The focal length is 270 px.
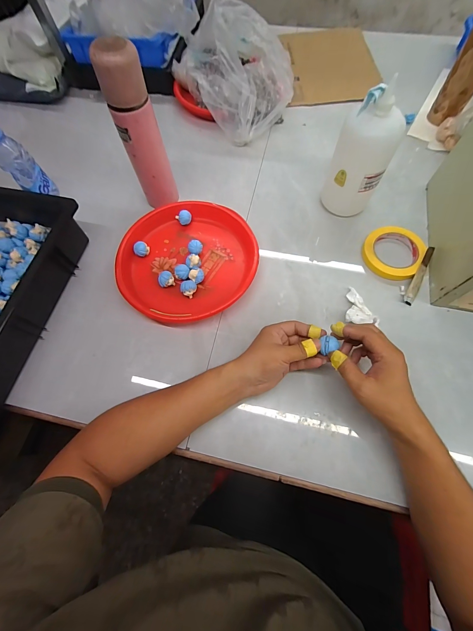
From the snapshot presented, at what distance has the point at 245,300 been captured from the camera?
1.601 feet

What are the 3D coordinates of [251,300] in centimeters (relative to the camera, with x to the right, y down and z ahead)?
(2.7, -2.7, 48.8)

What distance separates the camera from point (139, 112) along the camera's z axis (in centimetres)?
40.5

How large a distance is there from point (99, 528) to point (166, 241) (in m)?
0.449

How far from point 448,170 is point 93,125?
84.5cm

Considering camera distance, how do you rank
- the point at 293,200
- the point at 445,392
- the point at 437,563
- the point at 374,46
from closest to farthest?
the point at 437,563 → the point at 445,392 → the point at 293,200 → the point at 374,46

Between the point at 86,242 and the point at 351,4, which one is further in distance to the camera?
the point at 351,4

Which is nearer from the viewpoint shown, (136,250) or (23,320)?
(23,320)

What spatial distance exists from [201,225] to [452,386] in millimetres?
518

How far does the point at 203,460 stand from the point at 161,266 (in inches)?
13.50

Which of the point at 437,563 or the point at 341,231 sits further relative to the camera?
the point at 341,231

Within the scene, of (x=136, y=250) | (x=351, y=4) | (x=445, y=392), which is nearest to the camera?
(x=445, y=392)

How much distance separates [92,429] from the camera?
35.3 cm

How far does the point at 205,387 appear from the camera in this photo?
1.211 feet

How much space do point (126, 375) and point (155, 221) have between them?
30.1 centimetres

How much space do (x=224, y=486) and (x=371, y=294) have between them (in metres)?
0.475

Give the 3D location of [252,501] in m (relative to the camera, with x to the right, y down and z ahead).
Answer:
(0.031, 0.364, 0.527)

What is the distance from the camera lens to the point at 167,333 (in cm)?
46.9

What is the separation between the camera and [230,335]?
464 mm

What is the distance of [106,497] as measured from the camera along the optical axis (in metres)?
0.341

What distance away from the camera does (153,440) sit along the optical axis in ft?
1.155

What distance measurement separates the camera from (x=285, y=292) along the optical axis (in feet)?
1.614

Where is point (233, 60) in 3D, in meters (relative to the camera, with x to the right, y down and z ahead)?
(-0.006, -0.497, 0.525)
